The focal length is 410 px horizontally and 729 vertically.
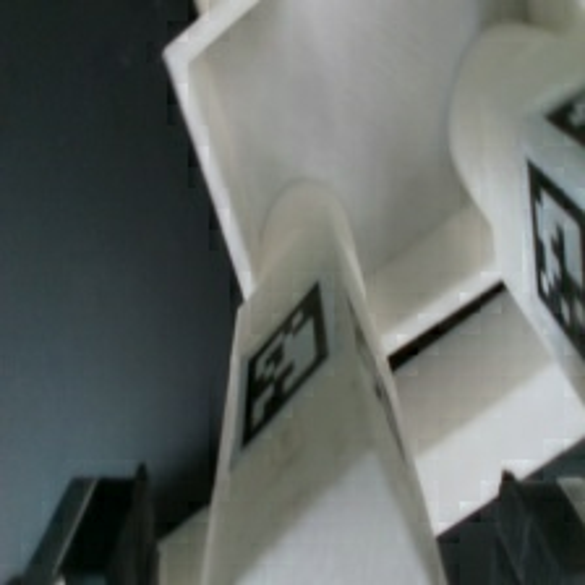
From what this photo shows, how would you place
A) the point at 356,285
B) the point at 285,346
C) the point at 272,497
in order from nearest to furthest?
the point at 272,497
the point at 285,346
the point at 356,285

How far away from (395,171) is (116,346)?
0.354 ft

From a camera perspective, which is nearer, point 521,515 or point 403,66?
point 521,515

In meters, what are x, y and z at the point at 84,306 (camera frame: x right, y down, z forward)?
(-0.077, 0.004, 0.150)

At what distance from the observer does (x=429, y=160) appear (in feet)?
0.46

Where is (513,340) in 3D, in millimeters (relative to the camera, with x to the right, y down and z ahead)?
(73, 10, 139)

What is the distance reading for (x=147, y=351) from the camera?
0.15 metres

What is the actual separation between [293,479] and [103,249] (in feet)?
0.35

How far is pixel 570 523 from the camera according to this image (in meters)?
0.07

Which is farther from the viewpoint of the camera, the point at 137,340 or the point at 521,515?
the point at 137,340

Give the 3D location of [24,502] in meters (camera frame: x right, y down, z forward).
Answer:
(-0.112, 0.050, 0.170)

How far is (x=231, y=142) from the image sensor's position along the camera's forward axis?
13.7 cm

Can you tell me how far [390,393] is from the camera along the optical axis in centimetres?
9.7

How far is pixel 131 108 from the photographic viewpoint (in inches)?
5.30

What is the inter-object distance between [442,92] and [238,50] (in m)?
0.07

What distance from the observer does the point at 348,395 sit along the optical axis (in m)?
0.07

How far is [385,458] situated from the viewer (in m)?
0.06

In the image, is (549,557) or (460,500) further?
(460,500)

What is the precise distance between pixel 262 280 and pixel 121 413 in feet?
0.26

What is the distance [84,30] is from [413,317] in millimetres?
113

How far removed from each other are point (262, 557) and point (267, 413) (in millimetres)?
21

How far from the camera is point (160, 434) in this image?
16.4cm

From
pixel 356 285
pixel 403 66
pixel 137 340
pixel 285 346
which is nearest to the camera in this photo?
pixel 285 346
